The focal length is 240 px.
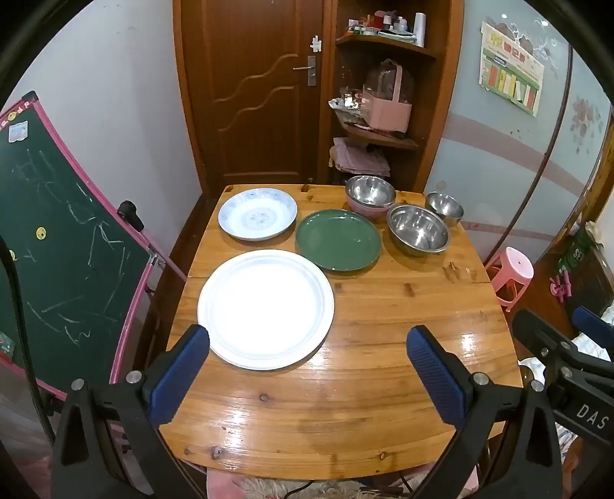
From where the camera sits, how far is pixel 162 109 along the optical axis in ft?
2.98

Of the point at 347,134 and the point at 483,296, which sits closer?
the point at 483,296

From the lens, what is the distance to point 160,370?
67mm

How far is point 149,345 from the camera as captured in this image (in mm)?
932

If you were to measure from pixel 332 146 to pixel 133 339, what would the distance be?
4.983ft

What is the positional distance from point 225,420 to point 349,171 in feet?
3.70

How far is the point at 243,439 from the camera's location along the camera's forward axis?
9.82 inches

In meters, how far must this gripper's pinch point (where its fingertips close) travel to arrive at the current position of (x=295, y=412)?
0.23

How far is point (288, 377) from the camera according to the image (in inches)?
12.34

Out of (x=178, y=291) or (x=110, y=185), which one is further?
(x=178, y=291)

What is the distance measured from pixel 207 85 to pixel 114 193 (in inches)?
34.15

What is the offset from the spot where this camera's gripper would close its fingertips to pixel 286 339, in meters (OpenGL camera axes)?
(-0.029, -0.087, -0.216)

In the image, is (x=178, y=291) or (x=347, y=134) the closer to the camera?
(x=347, y=134)

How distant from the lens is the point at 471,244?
1.648 ft

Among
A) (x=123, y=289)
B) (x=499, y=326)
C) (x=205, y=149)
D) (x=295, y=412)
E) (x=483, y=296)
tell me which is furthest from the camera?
(x=205, y=149)

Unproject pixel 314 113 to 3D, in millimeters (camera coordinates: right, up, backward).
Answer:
(55, 886, -1228)

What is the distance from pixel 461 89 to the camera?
1.773 feet

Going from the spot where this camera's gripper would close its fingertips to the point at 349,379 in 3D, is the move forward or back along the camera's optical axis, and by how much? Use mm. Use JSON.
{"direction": "forward", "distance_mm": 182}

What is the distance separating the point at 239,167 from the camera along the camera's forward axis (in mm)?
1513

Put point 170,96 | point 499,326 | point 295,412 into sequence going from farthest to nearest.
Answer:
point 170,96 > point 499,326 > point 295,412

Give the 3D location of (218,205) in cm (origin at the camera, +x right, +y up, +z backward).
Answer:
(-22.3, 14.3, -57.1)

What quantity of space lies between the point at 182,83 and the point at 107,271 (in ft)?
4.08

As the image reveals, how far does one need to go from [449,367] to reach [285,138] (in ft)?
5.05

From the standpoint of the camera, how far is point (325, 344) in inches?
13.72

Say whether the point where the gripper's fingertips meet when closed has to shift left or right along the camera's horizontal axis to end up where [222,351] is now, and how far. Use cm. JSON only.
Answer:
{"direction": "left", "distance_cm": 12.4}

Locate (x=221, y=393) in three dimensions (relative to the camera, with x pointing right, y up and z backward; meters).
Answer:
(-0.122, -0.195, -0.292)

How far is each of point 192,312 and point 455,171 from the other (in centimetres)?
107.0
